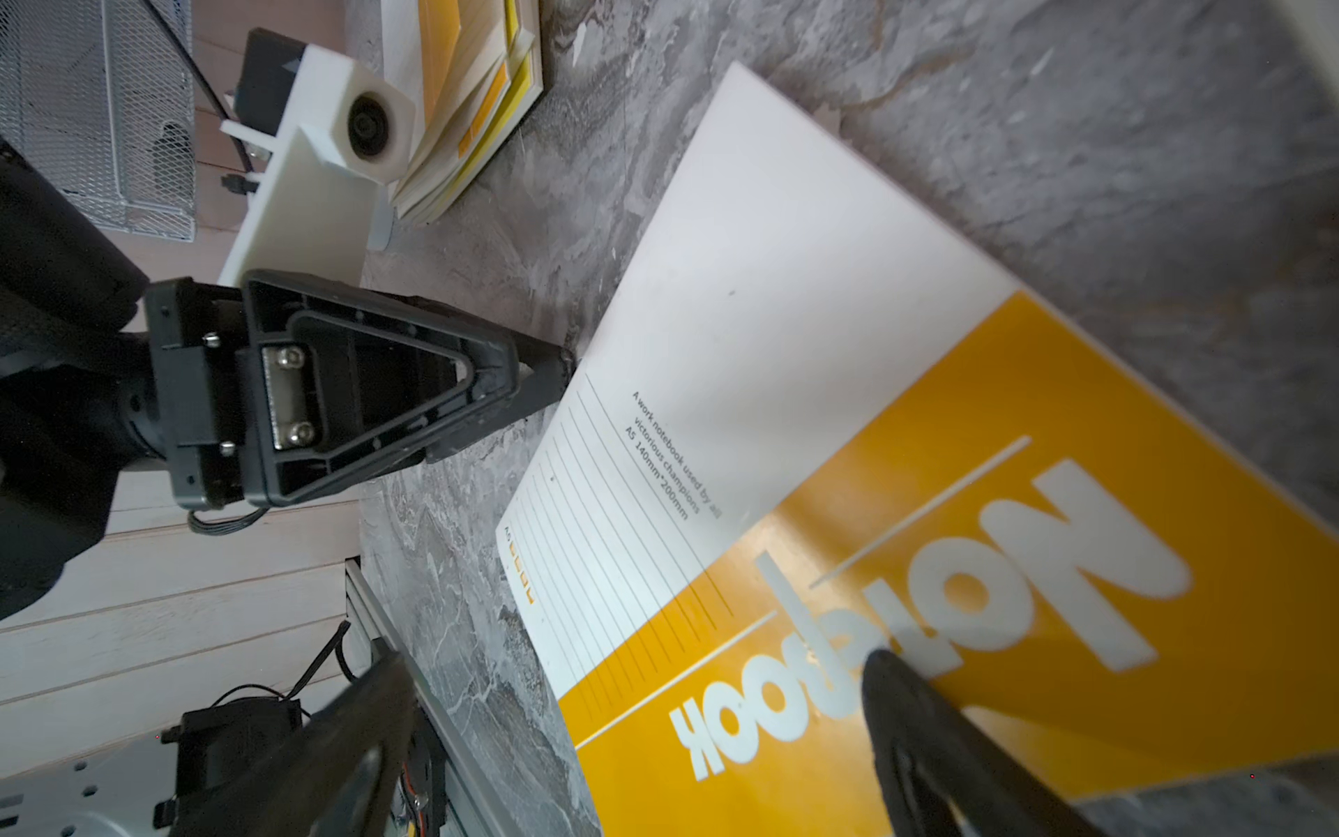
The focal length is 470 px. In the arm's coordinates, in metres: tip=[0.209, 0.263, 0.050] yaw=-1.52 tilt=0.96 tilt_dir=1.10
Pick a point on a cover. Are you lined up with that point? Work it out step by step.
Cover: pixel (761, 304)
Spot straight below the gripper: (766, 622)
Error right in the image ≈ -0.002 m
Error up in the image ≈ 0.075 m
Image right, in the arm's axes = (cos(yaw), sin(yaw)) = (cos(-1.52), sin(-1.52)) = (0.051, -0.999)
Image up, in the arm's axes = (-sin(yaw), cos(yaw)) = (0.999, 0.051)
Move = error right × image right + error up × image up = -0.002 × (0.051, -0.999) + 0.075 × (0.999, 0.051) = (0.075, 0.006) m
Target = tip + move = (0.209, 0.263) + (0.075, 0.006) = (0.284, 0.269) m
Length of the move = √(0.075² + 0.006²) = 0.075 m
Lined up (within 0.02 m)? 0.075 ≥ 0.02, so no
